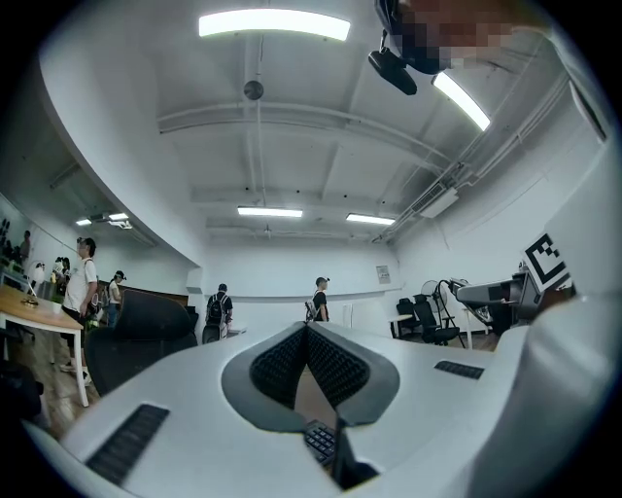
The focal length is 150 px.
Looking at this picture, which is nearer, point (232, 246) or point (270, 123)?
point (270, 123)

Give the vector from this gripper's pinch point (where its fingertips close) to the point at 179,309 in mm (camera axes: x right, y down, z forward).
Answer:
(-593, 221, 393)

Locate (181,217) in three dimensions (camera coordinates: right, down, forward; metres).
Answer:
(-2.582, -0.639, 2.370)

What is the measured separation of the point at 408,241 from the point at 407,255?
44.3cm

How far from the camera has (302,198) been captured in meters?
3.149

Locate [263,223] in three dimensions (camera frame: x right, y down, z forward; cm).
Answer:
(-121.2, -69.0, 378.9)

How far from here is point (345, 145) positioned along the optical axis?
2.200m

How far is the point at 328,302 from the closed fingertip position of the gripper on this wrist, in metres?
4.014

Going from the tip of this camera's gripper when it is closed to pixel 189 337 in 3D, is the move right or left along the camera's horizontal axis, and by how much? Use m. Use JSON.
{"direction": "left", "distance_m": 0.584}

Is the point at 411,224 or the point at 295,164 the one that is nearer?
the point at 295,164

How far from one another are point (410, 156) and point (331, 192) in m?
1.779

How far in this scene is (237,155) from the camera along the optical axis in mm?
2161

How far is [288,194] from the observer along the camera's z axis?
3.124m

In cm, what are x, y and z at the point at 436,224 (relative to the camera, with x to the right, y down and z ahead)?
(346.8, -67.4, 321.1)

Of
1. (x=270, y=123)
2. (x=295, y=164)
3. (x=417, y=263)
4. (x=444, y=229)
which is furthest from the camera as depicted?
(x=417, y=263)

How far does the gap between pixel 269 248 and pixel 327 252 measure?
5.473 ft

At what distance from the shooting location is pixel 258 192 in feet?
9.754

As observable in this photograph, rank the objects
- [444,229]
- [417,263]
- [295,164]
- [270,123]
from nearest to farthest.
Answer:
[270,123] → [295,164] → [444,229] → [417,263]

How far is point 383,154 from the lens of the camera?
2.154 metres

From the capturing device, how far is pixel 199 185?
8.384 feet

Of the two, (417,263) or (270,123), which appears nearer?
(270,123)

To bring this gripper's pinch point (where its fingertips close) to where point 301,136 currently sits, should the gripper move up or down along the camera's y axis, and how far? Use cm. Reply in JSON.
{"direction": "up", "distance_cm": 187.1}

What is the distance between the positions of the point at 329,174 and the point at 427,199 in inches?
88.47

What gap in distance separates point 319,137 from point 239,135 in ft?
4.166

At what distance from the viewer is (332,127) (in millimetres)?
1807

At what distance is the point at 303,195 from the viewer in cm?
318.2

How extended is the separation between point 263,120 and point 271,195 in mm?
1556
